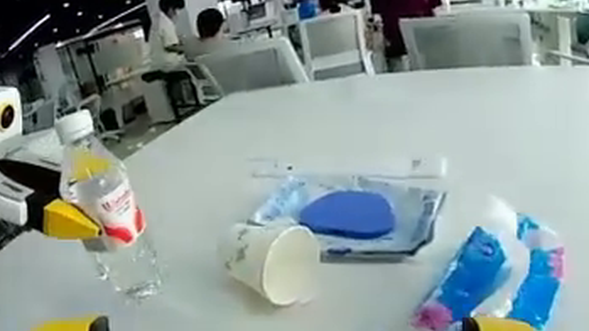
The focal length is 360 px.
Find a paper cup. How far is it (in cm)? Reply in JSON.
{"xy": [274, 260], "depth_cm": 29.9}
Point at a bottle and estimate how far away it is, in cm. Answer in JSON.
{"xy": [95, 181], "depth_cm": 25.2}
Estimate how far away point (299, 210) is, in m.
0.44
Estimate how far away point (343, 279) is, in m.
0.33
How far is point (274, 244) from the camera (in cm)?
29.9
